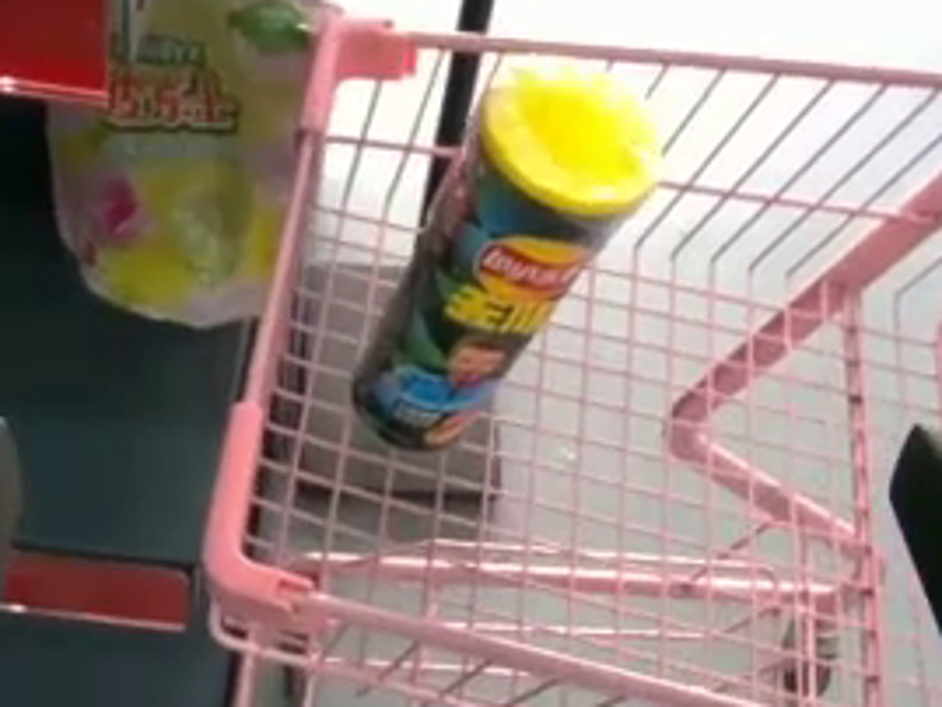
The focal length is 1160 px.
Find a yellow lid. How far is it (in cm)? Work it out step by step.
Position in the image: (565, 120)
Endpoints: (484, 139), (655, 148)
Size in pixels = sqrt((655 - 484)^2 + (148 - 139)^2) = 171 px
Real size ≈ 6.4 cm
Distance = focal length * real size / size in pixels = 1160 * 6.4 / 171 = 43.4 cm
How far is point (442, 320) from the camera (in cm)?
48.7
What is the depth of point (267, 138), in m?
0.624
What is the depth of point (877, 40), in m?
1.677
